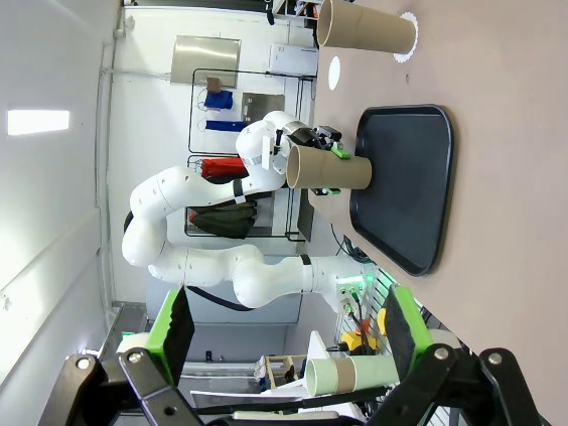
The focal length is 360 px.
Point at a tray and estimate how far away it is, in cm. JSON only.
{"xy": [398, 214], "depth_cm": 61.5}
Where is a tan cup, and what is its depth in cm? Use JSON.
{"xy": [348, 25], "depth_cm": 52.6}
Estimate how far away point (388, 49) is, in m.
0.578
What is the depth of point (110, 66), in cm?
386.7
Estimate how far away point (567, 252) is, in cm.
26.9
